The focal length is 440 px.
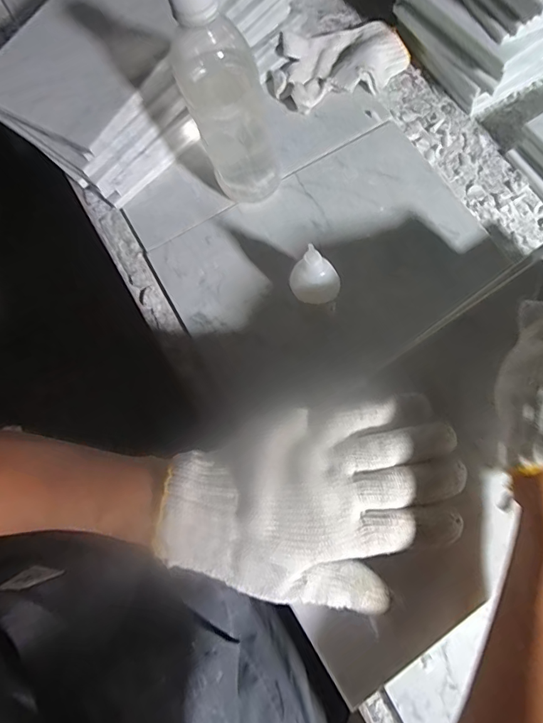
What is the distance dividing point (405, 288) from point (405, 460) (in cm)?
21.0

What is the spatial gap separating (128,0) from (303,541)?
0.516 m

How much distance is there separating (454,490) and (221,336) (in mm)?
253

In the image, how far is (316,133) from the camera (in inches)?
18.54

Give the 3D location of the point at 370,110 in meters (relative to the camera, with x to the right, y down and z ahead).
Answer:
(0.111, -0.277, 0.461)

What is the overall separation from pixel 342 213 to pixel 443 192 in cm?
10.7

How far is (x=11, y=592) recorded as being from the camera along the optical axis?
1.241 ft

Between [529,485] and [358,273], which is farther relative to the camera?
[358,273]

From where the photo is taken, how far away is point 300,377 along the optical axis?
422 mm

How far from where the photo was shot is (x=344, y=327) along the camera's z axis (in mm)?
416

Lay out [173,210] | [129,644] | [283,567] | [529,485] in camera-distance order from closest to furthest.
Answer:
[529,485] < [283,567] < [129,644] < [173,210]

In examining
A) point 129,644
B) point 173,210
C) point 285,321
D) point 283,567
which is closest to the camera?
point 283,567

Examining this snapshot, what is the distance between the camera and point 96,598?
0.381 metres

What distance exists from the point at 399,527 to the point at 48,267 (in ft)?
5.344

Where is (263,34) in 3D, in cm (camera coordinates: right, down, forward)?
(-0.7, -36.5, 47.5)

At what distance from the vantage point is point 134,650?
352mm

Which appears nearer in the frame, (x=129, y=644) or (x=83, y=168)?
(x=129, y=644)

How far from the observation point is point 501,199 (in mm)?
430

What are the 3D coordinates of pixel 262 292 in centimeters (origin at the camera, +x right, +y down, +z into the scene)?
(-0.6, -6.9, 43.4)

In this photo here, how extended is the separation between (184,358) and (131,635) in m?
0.225

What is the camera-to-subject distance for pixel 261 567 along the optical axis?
25.0 cm

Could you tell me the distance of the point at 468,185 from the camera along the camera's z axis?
0.441 metres

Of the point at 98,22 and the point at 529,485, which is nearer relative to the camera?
the point at 529,485
